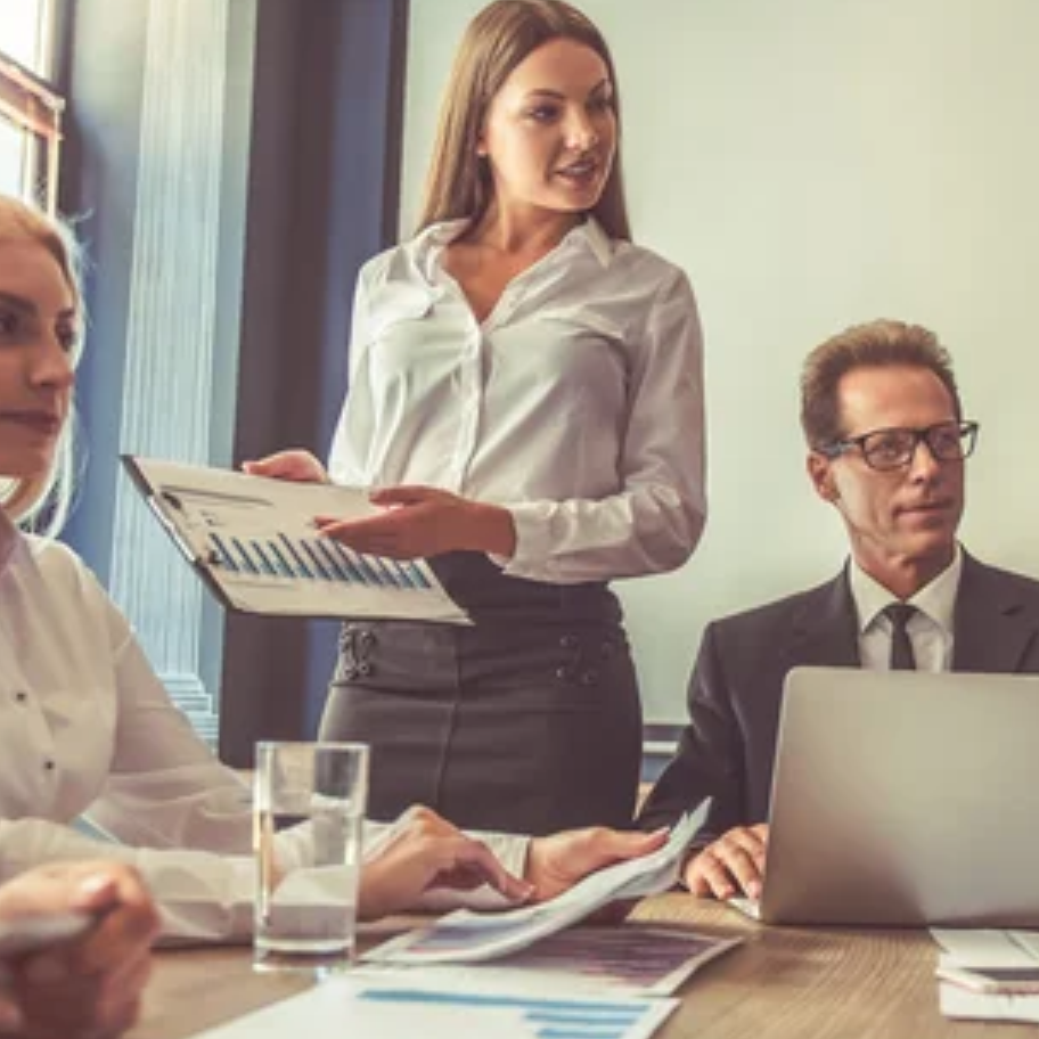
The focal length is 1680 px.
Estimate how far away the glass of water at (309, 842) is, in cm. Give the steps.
Opposite edges: (309, 741), (309, 967)
Physical size ~ 13.9 cm
Size in the image = 967 - 741 = 226 px
Depth = focal length * physical size / size in the image = 1680 * 13.9 / 226 = 103.3 cm
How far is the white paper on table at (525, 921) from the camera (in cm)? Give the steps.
Opposite edges: (363, 960), (708, 810)
Physical size ~ 24.9 cm
Size in the image = sqrt((708 - 363)**2 + (960 - 810)**2) = 376 px
Depth = focal length * physical size / size in the image = 1680 * 24.9 / 376 = 111.3 cm
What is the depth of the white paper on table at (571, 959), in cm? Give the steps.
Opposite edges: (358, 958), (690, 978)
Physical size ~ 20.6 cm
Size in the image = sqrt((690 - 358)**2 + (978 - 958)**2) = 333 px
Depth = focal length * physical size / size in the image = 1680 * 20.6 / 333 = 103.9 cm
